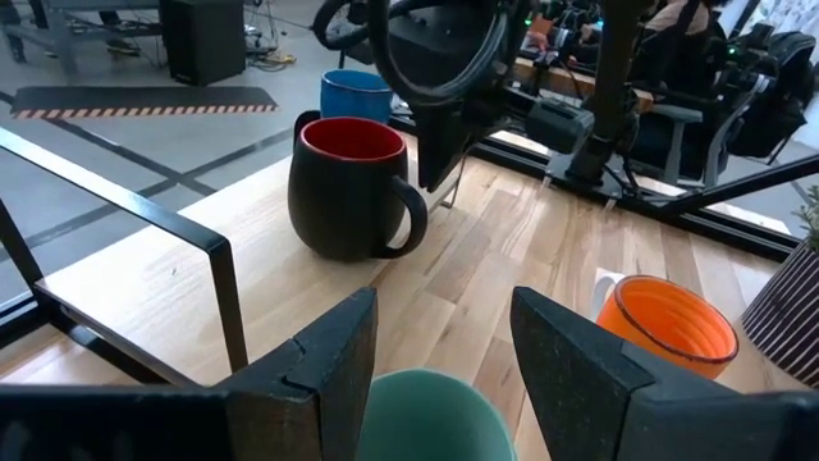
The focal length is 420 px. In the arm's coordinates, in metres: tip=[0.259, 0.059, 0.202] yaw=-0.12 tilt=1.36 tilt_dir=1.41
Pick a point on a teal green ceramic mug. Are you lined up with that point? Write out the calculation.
Teal green ceramic mug: at (429, 416)
Where the gripper would land if lowered vertically: below the image
Gap right in the image ≈ 0.024 m
Gap up in the image ≈ 0.062 m
Image right, in the arm's axes = (cos(yaw), sin(yaw)) = (cos(-0.12), sin(-0.12)) = (0.993, -0.120)
Image up, in the arm's axes = (-sin(yaw), cos(yaw)) = (0.120, 0.993)
Move = gap right × image right + gap up × image up = 0.024 × (0.993, -0.120) + 0.062 × (0.120, 0.993) = (0.031, 0.059) m
New position = tip + move = (0.259, 0.059) + (0.031, 0.059) = (0.290, 0.118) m
Distance to move = √(0.031² + 0.059²) = 0.067 m
Lined up (within 0.02 m)? 0.067 ≥ 0.02, so no
